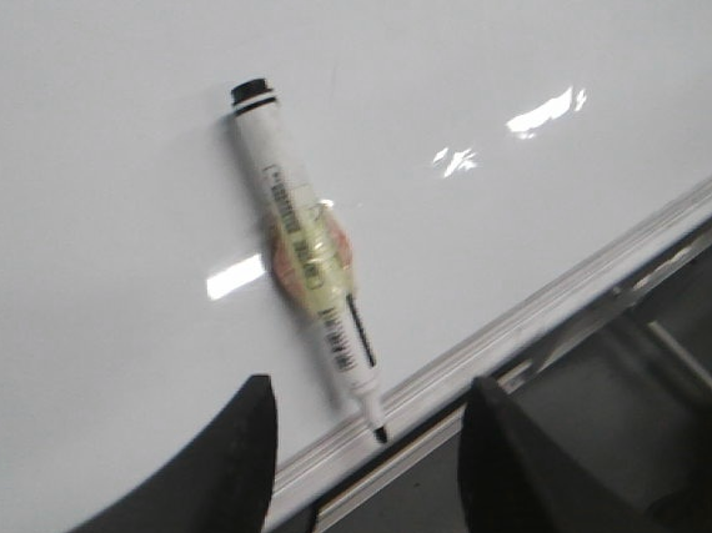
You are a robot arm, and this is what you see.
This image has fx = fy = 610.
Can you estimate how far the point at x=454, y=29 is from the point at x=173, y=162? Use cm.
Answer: 13 cm
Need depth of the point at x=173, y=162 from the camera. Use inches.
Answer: 9 in
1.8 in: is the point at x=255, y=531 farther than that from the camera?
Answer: Yes
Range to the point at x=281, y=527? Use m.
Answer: 0.24 m
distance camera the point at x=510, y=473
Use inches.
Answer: 3 in
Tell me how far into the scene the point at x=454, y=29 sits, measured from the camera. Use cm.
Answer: 26 cm
